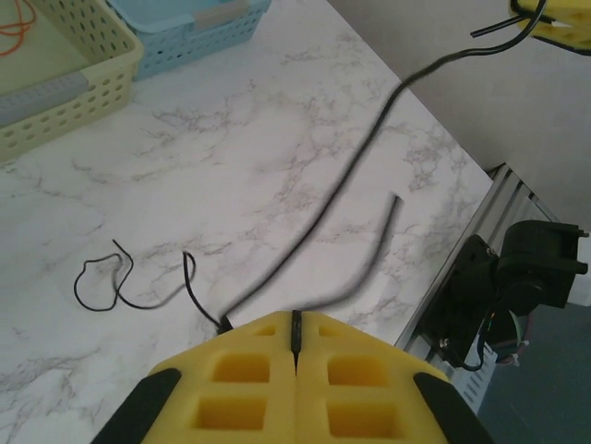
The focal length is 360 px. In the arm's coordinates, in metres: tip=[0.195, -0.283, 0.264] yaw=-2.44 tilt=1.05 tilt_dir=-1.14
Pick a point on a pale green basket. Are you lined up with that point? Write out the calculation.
Pale green basket: pixel (66, 79)
Going straight down, the gripper lands at: (171, 382)
Error right in the picture ~ -0.124 m
Error up in the picture ~ 0.206 m
Picture right, in the arm's axes = (cos(yaw), sin(yaw)) = (cos(-2.44), sin(-2.44)) = (-0.764, -0.645)
Picture up, in the arm's axes = (-sin(yaw), cos(yaw)) = (0.645, -0.764)
Move = error right * picture right + error up * picture up = -0.124 * (-0.764, -0.645) + 0.206 * (0.645, -0.764) = (0.228, -0.077) m
New position = tip + move = (0.195, -0.283) + (0.228, -0.077) = (0.423, -0.360) m
Length of the move = sqrt(0.228**2 + (-0.077)**2) = 0.241 m
Lined up (within 0.02 m)? 0.241 >= 0.02, so no
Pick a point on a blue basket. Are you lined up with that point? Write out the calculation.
Blue basket: pixel (179, 31)
Going straight down, the gripper lands at: (171, 382)
Error right in the picture ~ -0.055 m, ignoring height (the point only appears right of the landing spot because of the viewpoint)
Error up in the picture ~ 0.320 m
Picture right, in the arm's axes = (cos(yaw), sin(yaw)) = (cos(-2.44), sin(-2.44)) = (-0.764, -0.645)
Picture up, in the arm's axes = (-sin(yaw), cos(yaw)) = (0.645, -0.764)
Move = error right * picture right + error up * picture up = -0.055 * (-0.764, -0.645) + 0.320 * (0.645, -0.764) = (0.248, -0.209) m
New position = tip + move = (0.195, -0.283) + (0.248, -0.209) = (0.443, -0.492) m
Length of the move = sqrt(0.248**2 + (-0.209)**2) = 0.324 m
Lined up (within 0.02 m)? 0.324 >= 0.02, so no
